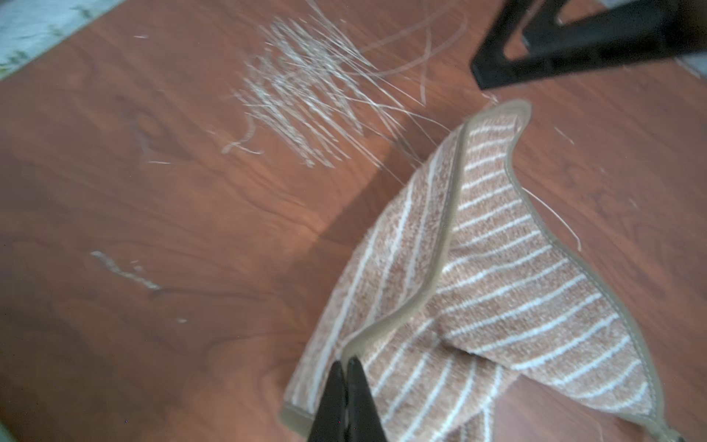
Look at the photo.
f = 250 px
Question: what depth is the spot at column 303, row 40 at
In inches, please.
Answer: 8.7 inches.

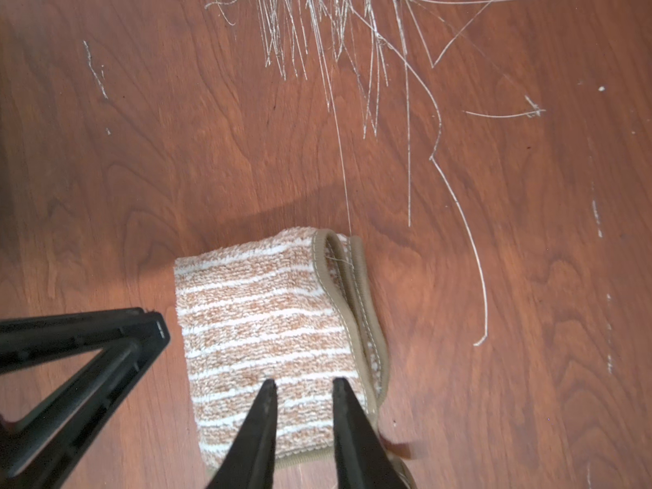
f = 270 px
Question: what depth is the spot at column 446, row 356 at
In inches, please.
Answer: 7.2 inches.

